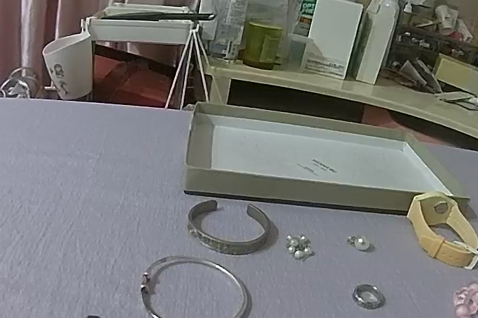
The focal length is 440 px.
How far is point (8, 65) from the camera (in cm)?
97.9
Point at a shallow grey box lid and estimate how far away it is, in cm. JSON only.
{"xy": [242, 151], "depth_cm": 48.8}
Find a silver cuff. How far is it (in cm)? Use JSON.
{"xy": [230, 247], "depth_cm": 32.3}
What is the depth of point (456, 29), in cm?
123.3
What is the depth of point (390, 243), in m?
0.384
